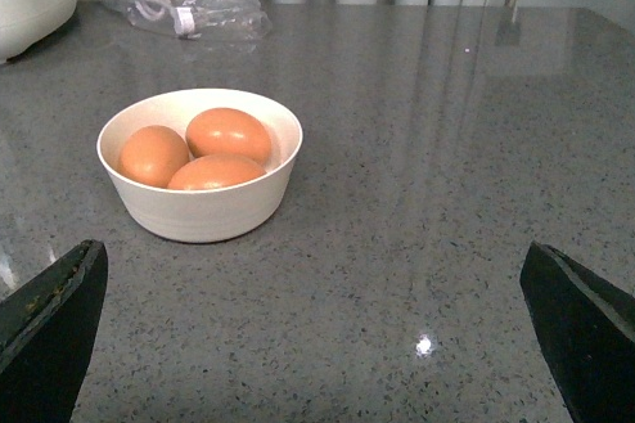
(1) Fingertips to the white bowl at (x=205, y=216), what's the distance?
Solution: 0.169 metres.
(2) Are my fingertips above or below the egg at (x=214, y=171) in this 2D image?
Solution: Below.
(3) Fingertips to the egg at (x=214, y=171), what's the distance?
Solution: 0.175 metres.
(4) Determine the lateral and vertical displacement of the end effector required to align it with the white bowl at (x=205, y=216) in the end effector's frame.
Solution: 0.039 metres left, 0.095 metres down.
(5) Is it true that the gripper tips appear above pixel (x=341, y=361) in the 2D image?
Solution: Yes.
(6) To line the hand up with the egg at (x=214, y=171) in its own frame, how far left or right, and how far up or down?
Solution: 0.035 metres left, 0.080 metres down.
